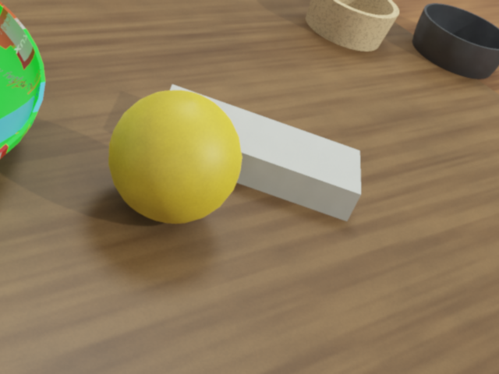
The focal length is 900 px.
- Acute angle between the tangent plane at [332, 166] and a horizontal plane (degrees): 0
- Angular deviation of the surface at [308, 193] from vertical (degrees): 0
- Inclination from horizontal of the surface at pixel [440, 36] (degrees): 89
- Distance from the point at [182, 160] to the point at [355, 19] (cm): 21.9
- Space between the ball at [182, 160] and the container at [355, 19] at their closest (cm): 17.9
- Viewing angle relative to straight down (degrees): 58
